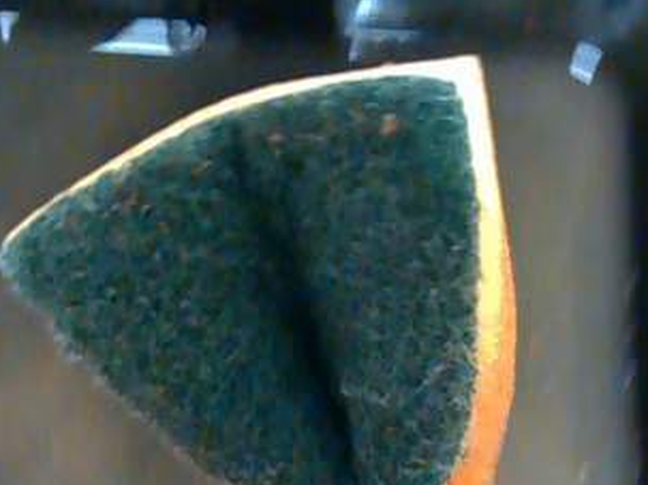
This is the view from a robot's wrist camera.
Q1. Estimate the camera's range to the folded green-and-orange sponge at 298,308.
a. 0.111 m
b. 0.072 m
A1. b

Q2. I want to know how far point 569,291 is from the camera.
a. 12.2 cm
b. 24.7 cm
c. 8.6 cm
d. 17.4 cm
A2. d

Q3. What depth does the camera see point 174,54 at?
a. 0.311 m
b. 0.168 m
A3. b

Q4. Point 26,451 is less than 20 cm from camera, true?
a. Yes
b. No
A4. a

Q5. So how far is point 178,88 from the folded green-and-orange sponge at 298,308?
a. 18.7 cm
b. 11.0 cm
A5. b

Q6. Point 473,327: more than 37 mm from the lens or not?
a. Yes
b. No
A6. a

